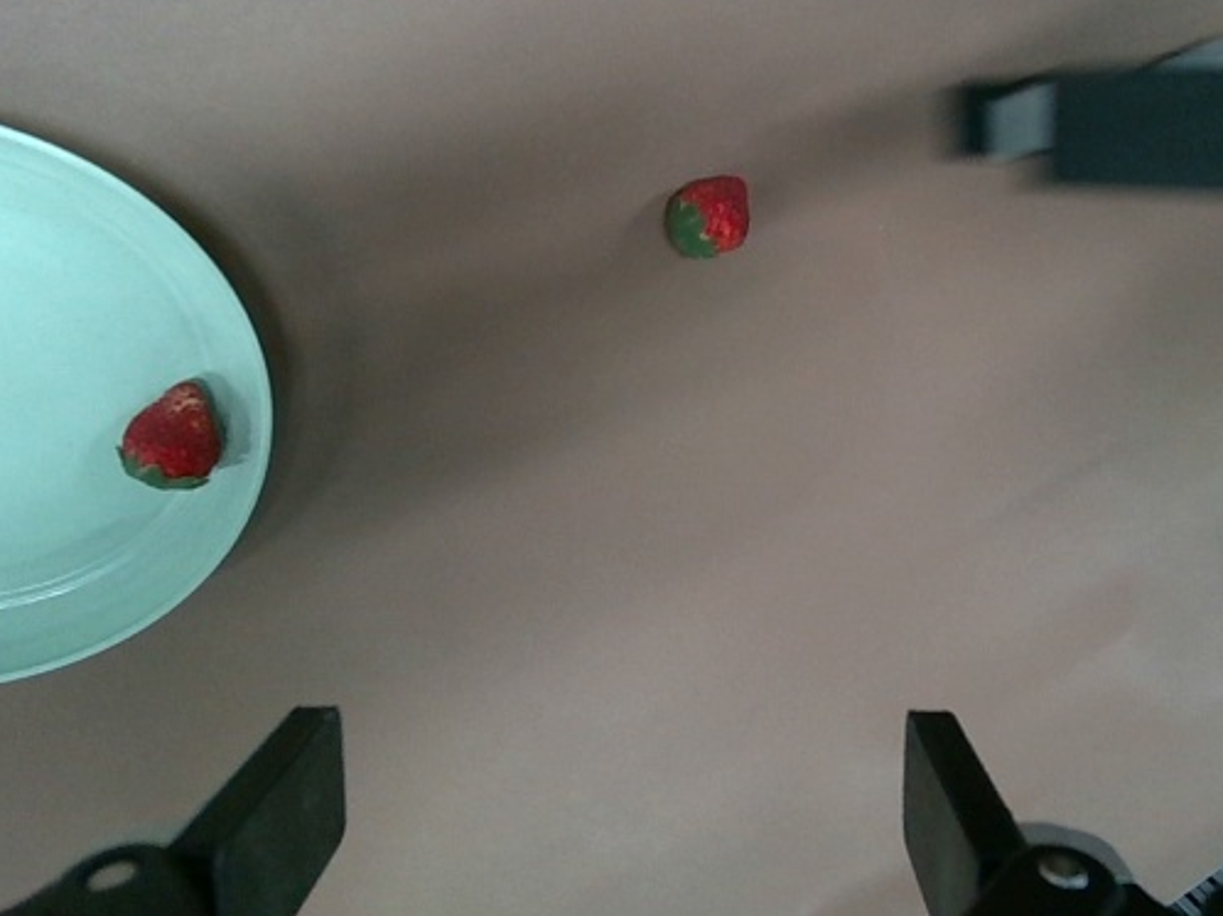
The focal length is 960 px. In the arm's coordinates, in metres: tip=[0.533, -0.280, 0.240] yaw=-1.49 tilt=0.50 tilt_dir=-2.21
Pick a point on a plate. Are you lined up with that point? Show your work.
Plate: at (55, 298)
Going straight down, the gripper lands at: (423, 304)
Offset right in the picture ≈ -0.119 m
Offset up in the picture ≈ 0.024 m
Picture right, in the arm's axes = (cos(yaw), sin(yaw)) = (cos(-1.49), sin(-1.49)) = (0.081, -0.997)
Picture up, in the arm's axes = (-sin(yaw), cos(yaw)) = (0.997, 0.081)
Move = offset right × picture right + offset up × picture up = -0.119 × (0.081, -0.997) + 0.024 × (0.997, 0.081) = (0.014, 0.121) m
New position = tip + move = (0.533, -0.280) + (0.014, 0.121) = (0.547, -0.159) m
Length of the move = √(0.014² + 0.121²) = 0.122 m
Lined up (within 0.02 m)? 0.122 ≥ 0.02, so no
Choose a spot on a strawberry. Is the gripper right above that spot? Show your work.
Strawberry: at (170, 450)
Going straight down, the gripper lands at: (423, 304)
Offset right in the picture ≈ -0.094 m
Offset up in the picture ≈ -0.029 m
Picture right, in the arm's axes = (cos(yaw), sin(yaw)) = (cos(-1.49), sin(-1.49)) = (0.081, -0.997)
Picture up, in the arm's axes = (-sin(yaw), cos(yaw)) = (0.997, 0.081)
Move = offset right × picture right + offset up × picture up = -0.094 × (0.081, -0.997) + (-0.029) × (0.997, 0.081) = (-0.037, 0.091) m
New position = tip + move = (0.533, -0.280) + (-0.037, 0.091) = (0.496, -0.189) m
Length of the move = √((-0.037)² + 0.091²) = 0.098 m
Lined up (within 0.02 m)? 0.098 ≥ 0.02, so no
